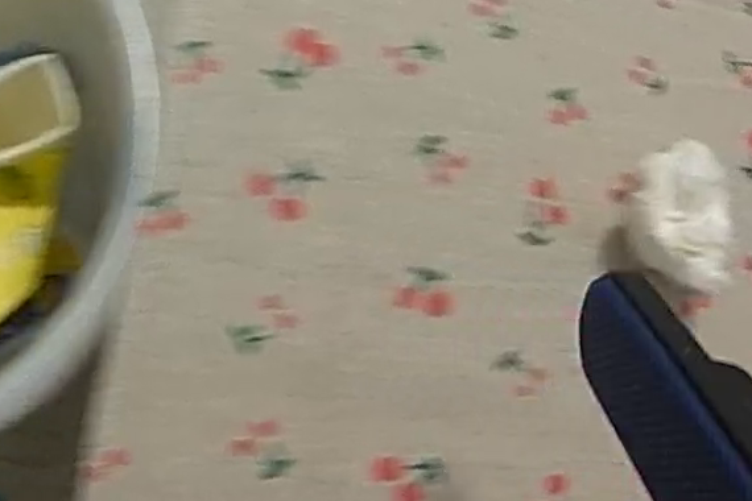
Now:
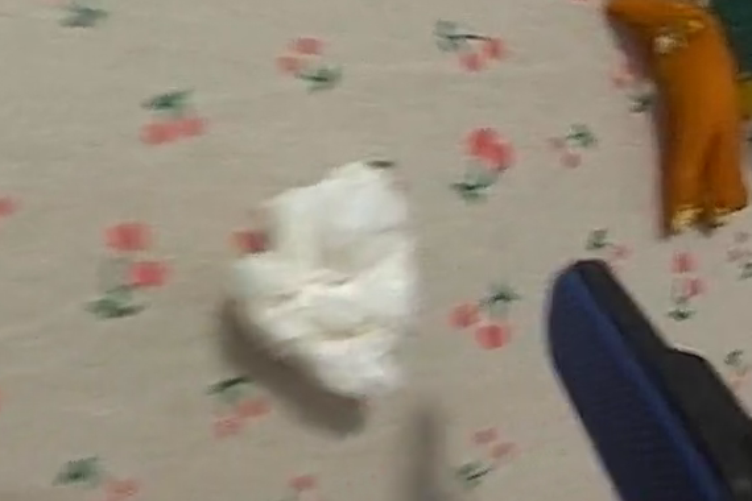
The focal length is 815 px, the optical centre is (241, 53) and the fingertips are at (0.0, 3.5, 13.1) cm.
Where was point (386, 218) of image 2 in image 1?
[713, 175]
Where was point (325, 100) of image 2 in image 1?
[659, 102]
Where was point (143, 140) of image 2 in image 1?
[548, 121]
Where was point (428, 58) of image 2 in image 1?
[720, 77]
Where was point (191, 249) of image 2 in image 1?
[583, 199]
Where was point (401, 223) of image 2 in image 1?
[721, 181]
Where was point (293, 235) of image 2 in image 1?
[659, 181]
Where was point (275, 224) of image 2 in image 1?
[646, 175]
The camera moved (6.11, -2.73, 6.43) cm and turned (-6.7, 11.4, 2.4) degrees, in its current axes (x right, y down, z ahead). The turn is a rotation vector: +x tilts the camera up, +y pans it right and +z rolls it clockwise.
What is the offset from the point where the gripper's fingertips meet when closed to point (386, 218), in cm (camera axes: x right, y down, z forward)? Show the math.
In image 1: (713, 175)
Lens distortion: too large to triangulate
Depth ~ 15.5 cm
Right of the camera = (x - centre x) * depth / focal length = (386 - 241) * 15.5 / 815 = 2.8 cm
Down from the camera = (y - centre y) * depth / focal length = (218 - 53) * 15.5 / 815 = 3.1 cm
Offset = (right, down, depth) - fingertips = (2.8, 3.1, 15.5) - (0.0, 3.5, 13.1) = (2.8, -0.4, 2.4) cm
Between the fingers? no
